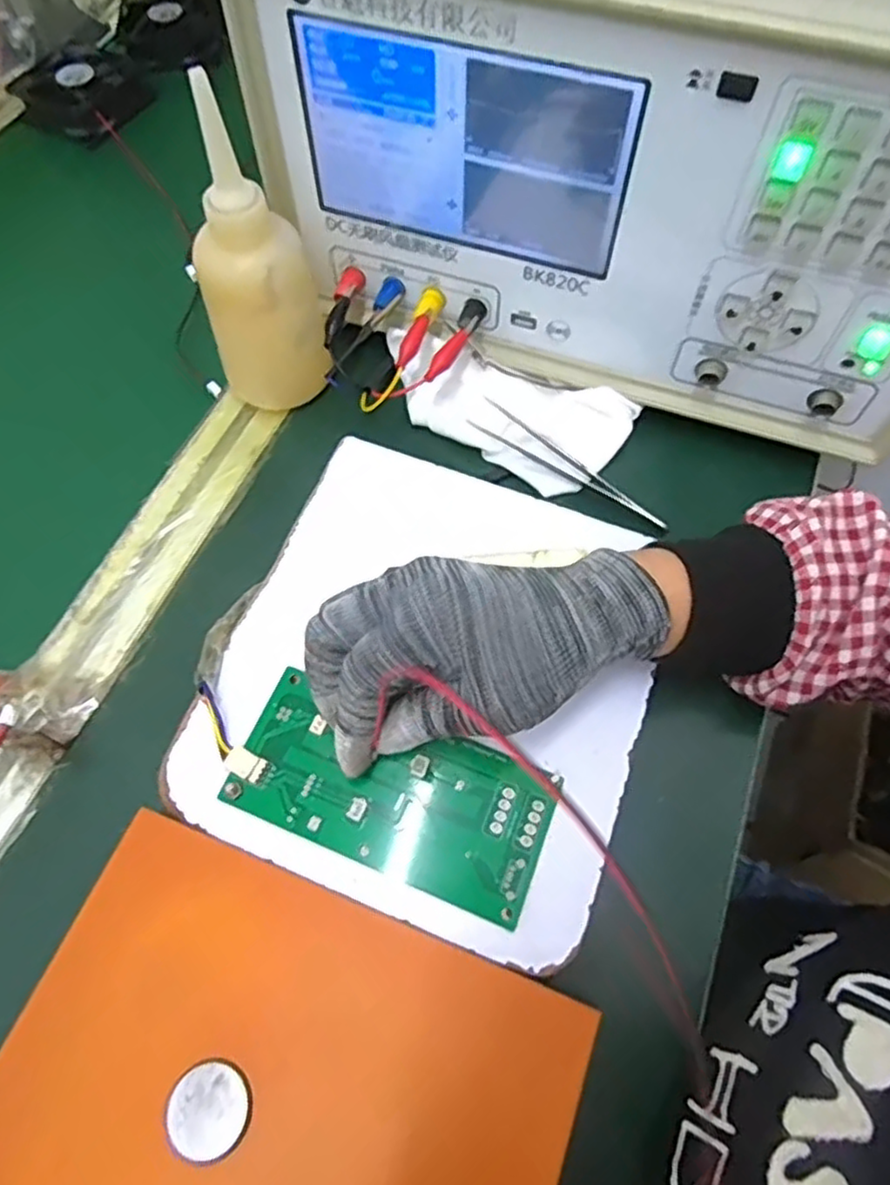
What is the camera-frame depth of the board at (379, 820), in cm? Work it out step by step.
Opposite edges: (251, 729), (539, 857)
Physical size across the line of sight: about 13.5 cm
Size in pixels = sqrt((539 - 251)^2 + (857 - 729)^2) = 315 px
Focal length: about 690 px
Depth = focal length * physical size / size in pixels = 690 * 13.5 / 315 = 29.6 cm
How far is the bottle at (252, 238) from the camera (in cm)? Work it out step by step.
Opposite edges: (192, 66), (295, 408)
Physical size across the line of sight: about 18.9 cm
Size in pixels = sqrt((295 - 192)^2 + (408 - 66)^2) = 357 px
Depth = focal length * physical size / size in pixels = 690 * 18.9 / 357 = 36.5 cm
